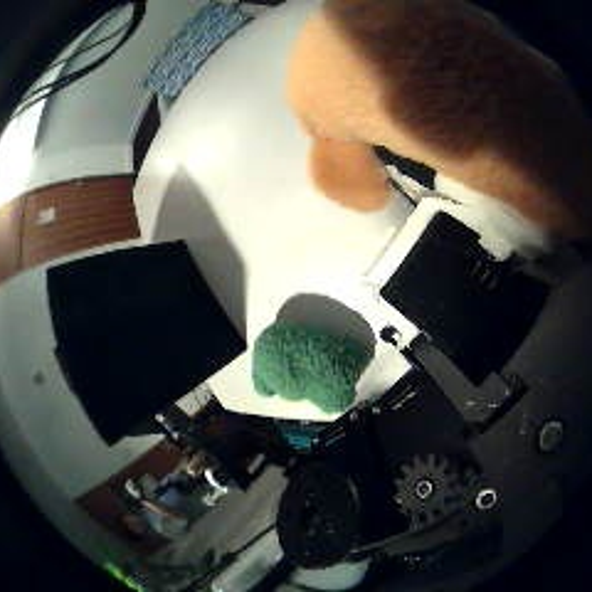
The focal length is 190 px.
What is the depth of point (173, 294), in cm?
28.1
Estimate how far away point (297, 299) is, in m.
0.254
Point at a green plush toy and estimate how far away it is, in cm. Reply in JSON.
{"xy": [312, 363], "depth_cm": 18.0}
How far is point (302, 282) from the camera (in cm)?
24.2
